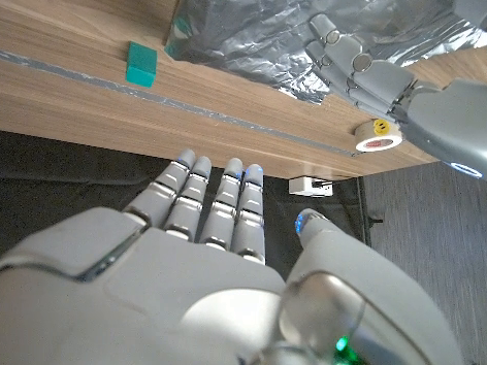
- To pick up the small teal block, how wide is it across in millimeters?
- 26 mm.
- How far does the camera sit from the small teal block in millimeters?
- 224 mm.
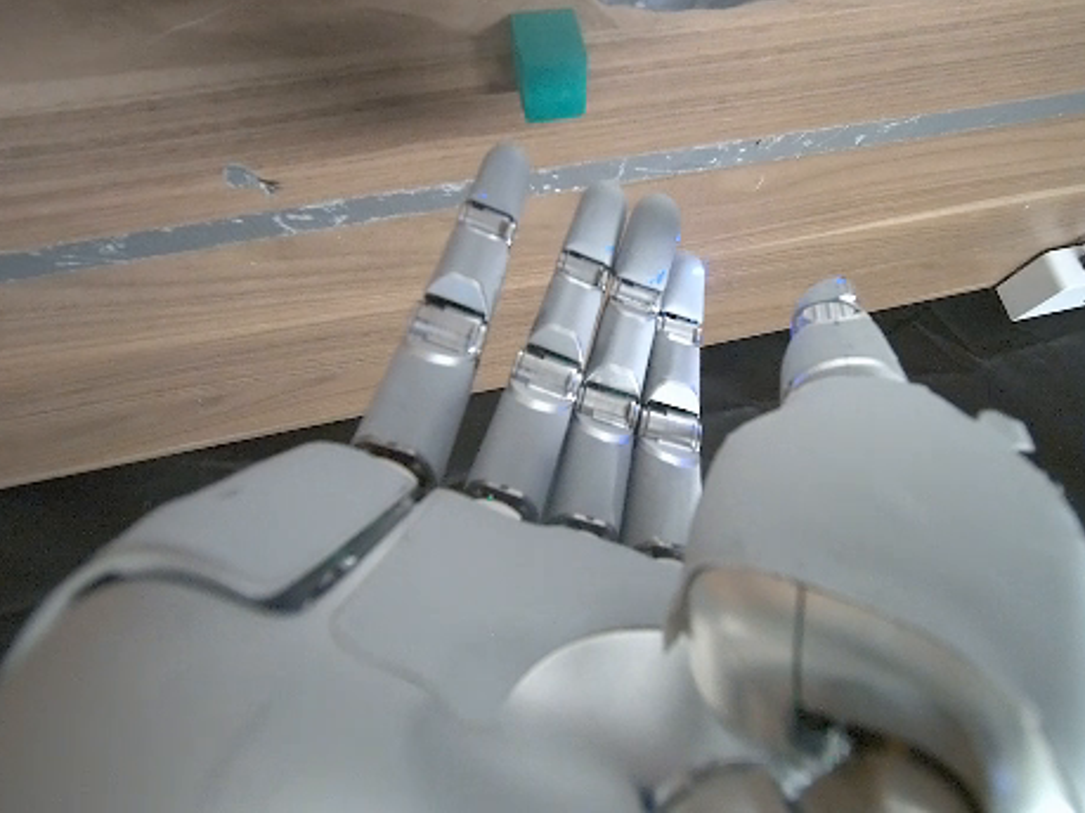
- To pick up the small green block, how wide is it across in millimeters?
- 27 mm.
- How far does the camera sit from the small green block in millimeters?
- 200 mm.
